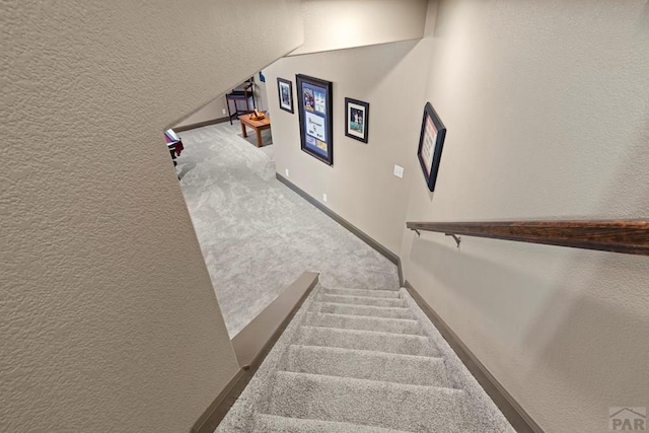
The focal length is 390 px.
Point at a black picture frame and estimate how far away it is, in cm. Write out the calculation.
Pixel: (315, 117)
Edge pixels: (310, 77), (322, 161)
Size in the image = √((322 - 310)² + (161 - 77)²) = 85 px
Physical size ≈ 103.3 cm
Depth = focal length × physical size / size in the image = 390 × 103.3 / 85 = 474.0 cm
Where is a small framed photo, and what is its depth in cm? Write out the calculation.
Pixel: (431, 145)
Edge pixels: (429, 102), (430, 190)
Size in the image = √((430 - 429)² + (190 - 102)²) = 88 px
Physical size ≈ 68.6 cm
Depth = focal length × physical size / size in the image = 390 × 68.6 / 88 = 304.0 cm
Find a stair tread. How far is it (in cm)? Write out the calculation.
Pixel: (366, 365)
Edge pixels: (287, 357), (445, 373)
Size in the image = √((445 - 287)² + (373 - 357)²) = 159 px
Physical size ≈ 91.4 cm
Depth = focal length × physical size / size in the image = 390 × 91.4 / 159 = 224.2 cm
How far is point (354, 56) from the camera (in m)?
3.937
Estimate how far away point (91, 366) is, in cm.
131.6
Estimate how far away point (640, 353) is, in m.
1.454
